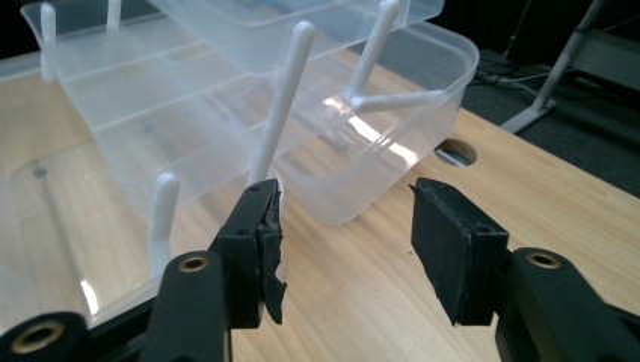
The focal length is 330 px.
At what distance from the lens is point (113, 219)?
1.041 ft

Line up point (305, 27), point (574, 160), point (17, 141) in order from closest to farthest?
point (305, 27)
point (17, 141)
point (574, 160)

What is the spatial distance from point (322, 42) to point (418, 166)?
0.23m

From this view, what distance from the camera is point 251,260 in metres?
0.07

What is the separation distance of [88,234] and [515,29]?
214.0 centimetres

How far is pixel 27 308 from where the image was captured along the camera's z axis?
0.26m

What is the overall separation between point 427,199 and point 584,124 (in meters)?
1.85

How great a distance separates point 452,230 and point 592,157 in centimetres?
167.8

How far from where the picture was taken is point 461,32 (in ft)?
6.32

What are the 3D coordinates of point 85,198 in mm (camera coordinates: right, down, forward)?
(-241, 18, 335)

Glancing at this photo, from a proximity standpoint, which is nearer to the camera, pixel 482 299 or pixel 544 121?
pixel 482 299

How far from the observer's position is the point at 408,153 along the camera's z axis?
0.29 meters

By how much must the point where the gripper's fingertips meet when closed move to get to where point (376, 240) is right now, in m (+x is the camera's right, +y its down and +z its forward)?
(0.044, 0.049, 0.192)

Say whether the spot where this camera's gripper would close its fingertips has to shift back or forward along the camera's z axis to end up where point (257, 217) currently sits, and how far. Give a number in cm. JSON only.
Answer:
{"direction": "back", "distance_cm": 3.2}

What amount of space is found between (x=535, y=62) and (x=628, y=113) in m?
0.50

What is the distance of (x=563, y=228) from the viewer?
1.030 feet

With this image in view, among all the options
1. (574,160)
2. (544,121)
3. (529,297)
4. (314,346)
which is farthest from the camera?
(544,121)

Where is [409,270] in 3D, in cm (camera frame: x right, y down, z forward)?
(7.8, 7.7, 28.3)

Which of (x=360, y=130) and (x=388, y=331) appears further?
(x=360, y=130)

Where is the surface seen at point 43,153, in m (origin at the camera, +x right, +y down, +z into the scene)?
(-0.326, -0.033, 0.384)

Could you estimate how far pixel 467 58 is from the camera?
11.00 inches

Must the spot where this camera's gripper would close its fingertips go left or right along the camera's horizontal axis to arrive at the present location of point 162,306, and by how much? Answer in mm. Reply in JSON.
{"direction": "left", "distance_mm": 36}

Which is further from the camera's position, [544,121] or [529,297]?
[544,121]

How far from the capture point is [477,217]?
76mm

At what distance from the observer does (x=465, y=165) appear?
374mm

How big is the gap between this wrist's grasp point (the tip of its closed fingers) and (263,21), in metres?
0.09

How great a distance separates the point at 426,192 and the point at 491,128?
384 mm
